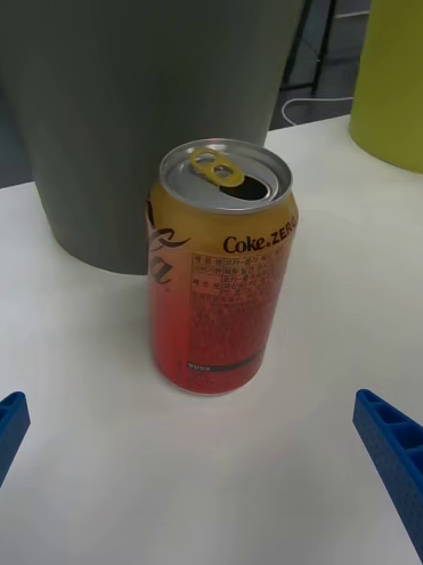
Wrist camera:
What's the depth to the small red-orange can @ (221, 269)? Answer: Approximately 18.1 cm
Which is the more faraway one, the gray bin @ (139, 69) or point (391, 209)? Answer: Point (391, 209)
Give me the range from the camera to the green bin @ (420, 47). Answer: Approximately 37.4 cm
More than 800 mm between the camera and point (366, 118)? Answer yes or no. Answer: No
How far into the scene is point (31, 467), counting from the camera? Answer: Approximately 22.1 cm
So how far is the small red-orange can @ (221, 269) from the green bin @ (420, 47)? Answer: Approximately 32.0 cm
